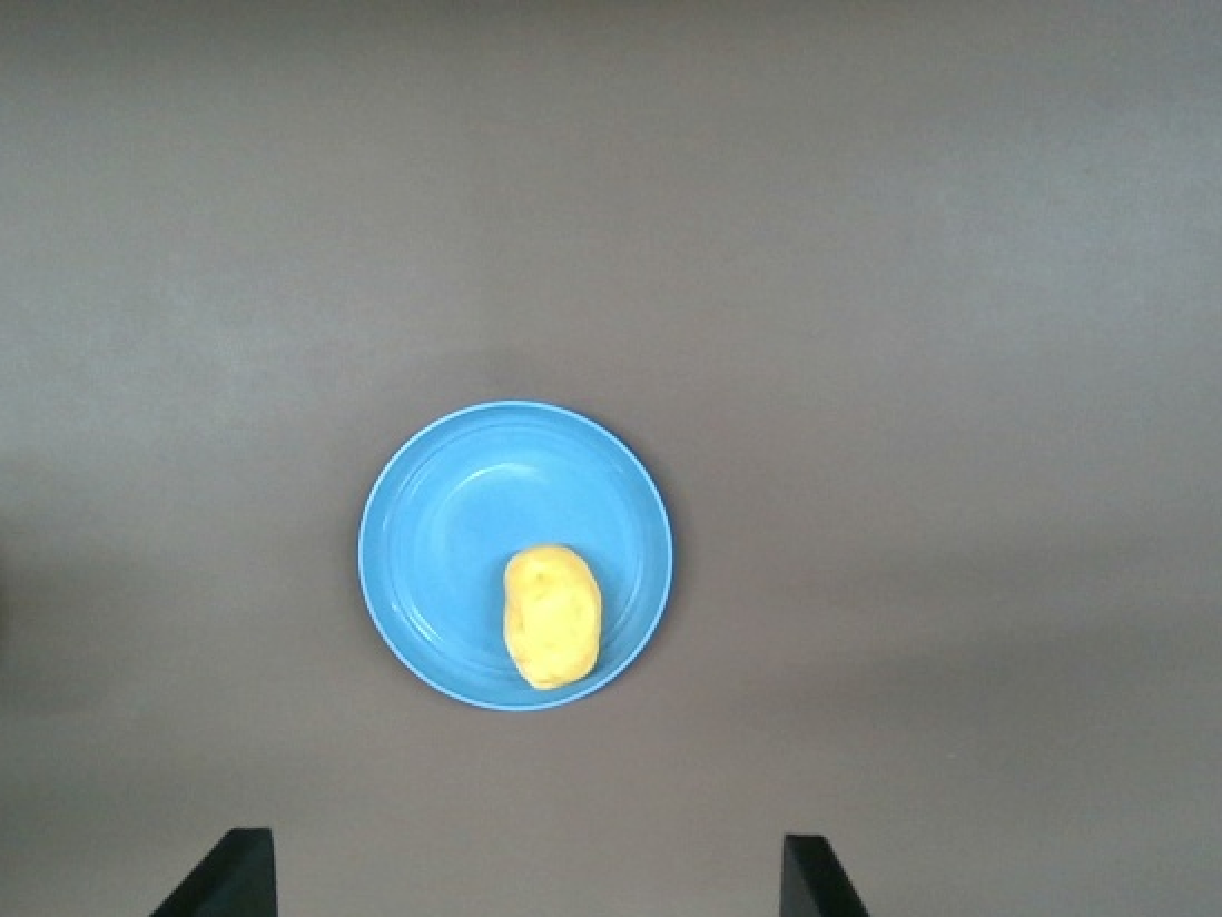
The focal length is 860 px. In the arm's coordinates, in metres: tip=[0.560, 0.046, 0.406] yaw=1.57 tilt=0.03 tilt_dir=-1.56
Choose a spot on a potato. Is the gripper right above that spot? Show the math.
Potato: at (550, 588)
Going straight down, the gripper lands at: (586, 561)
Error right in the image ≈ -0.022 m
Error up in the image ≈ -0.014 m
Image right, in the arm's axes = (cos(yaw), sin(yaw)) = (cos(1.57), sin(1.57)) = (0.001, 1.000)
Image up, in the arm's axes = (-sin(yaw), cos(yaw)) = (-1.000, 0.001)
Move = error right · image right + error up · image up = -0.022 · (0.001, 1.000) + (-0.014) · (-1.000, 0.001) = (0.014, -0.022) m
Target = tip + move = (0.560, 0.046) + (0.014, -0.022) = (0.574, 0.024) m
Distance to move = √(0.014² + (-0.022)²) = 0.026 m
Lined up (within 0.02 m)? 0.026 ≥ 0.02, so no
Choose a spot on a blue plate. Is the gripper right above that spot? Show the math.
Blue plate: at (495, 479)
Going straight down, the gripper lands at: (586, 561)
Error right in the image ≈ -0.059 m
Error up in the image ≈ 0.051 m
Image right, in the arm's axes = (cos(yaw), sin(yaw)) = (cos(1.57), sin(1.57)) = (0.001, 1.000)
Image up, in the arm's axes = (-sin(yaw), cos(yaw)) = (-1.000, 0.001)
Move = error right · image right + error up · image up = -0.059 · (0.001, 1.000) + 0.051 · (-1.000, 0.001) = (-0.051, -0.059) m
Target = tip + move = (0.560, 0.046) + (-0.051, -0.059) = (0.509, -0.013) m
Distance to move = √((-0.051)² + (-0.059)²) = 0.078 m
Lined up (within 0.02 m)? 0.078 ≥ 0.02, so no
